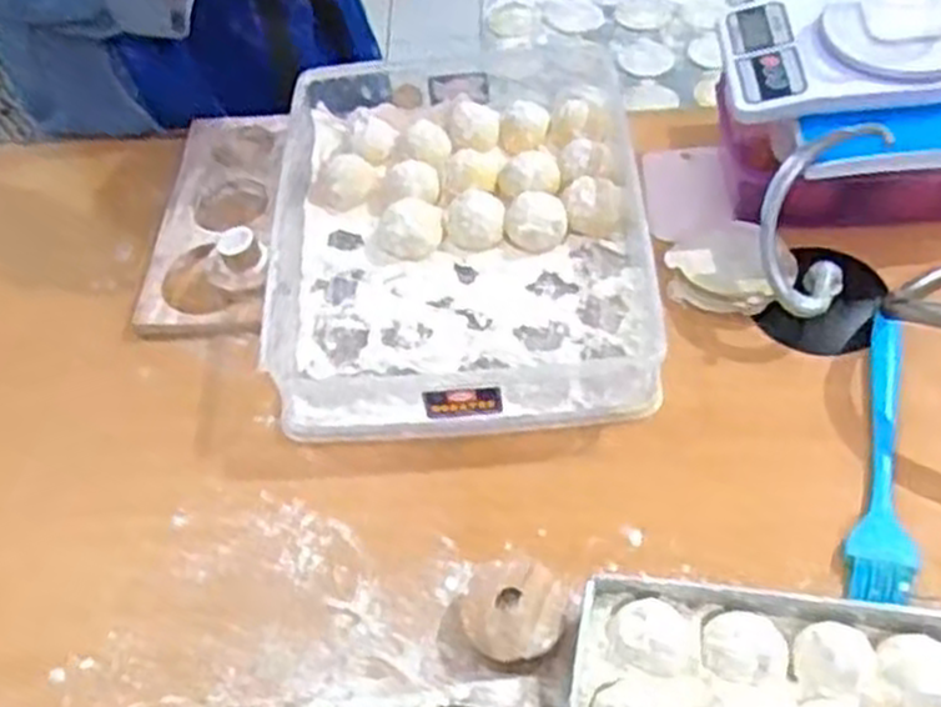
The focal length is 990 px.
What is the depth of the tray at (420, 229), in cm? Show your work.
Edges: (262, 307), (662, 307)
Physical size across the view ≈ 32.6 cm
Size in the image = 662 - 262 = 400 px
Distance = focal length * physical size / size in the image = 990 * 32.6 / 400 = 80.7 cm
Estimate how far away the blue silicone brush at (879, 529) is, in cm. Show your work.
Edges: (881, 312), (879, 603)
Physical size across the view ≈ 19.5 cm
Size in the image = sqrt((881 - 879)^2 + (603 - 312)^2) = 291 px
Distance = focal length * physical size / size in the image = 990 * 19.5 / 291 = 66.3 cm
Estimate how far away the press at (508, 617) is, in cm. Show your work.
Edges: (459, 604), (568, 604)
Physical size across the view ≈ 6.7 cm
Size in the image = 568 - 459 = 109 px
Distance = focal length * physical size / size in the image = 990 * 6.7 / 109 = 60.9 cm
